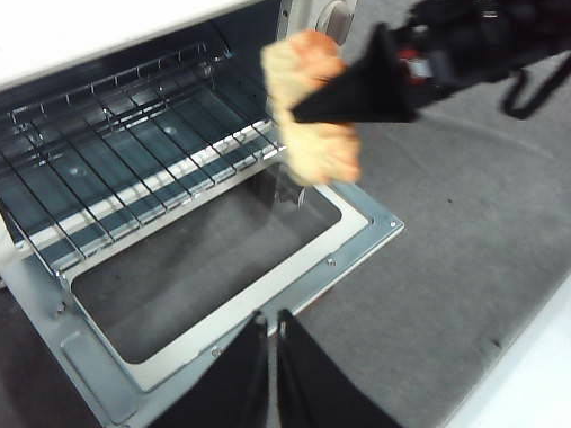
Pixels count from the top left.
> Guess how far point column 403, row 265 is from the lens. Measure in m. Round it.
The depth is 0.48 m.
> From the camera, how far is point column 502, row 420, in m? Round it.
0.40 m or so.
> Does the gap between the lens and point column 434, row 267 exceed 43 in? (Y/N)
N
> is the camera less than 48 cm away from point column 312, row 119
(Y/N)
Y
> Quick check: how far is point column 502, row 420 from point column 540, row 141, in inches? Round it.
Looks like 14 in.
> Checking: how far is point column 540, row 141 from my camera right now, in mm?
I'd estimate 634 mm.
